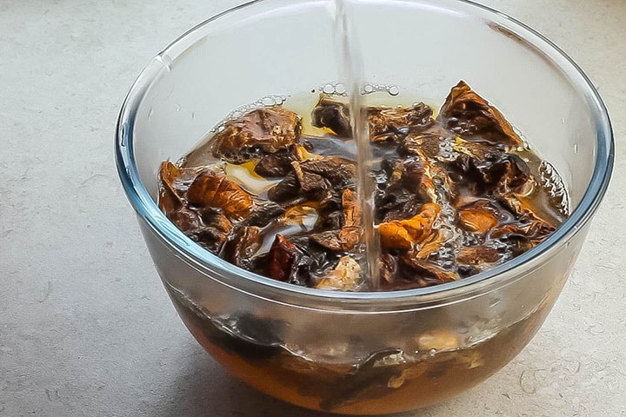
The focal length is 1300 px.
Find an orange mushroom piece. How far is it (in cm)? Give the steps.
Position in the image: (409, 228)
Opposite edges: (381, 244), (440, 209)
Span in pixels = √((440 - 381)² + (244 - 209)²) = 69 px
True span ≈ 2.6 cm
Distance = focal length × true span / span in pixels = 1300 × 2.6 / 69 = 49.0 cm
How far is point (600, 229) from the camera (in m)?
0.579
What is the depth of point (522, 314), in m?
0.460
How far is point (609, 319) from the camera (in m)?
0.538
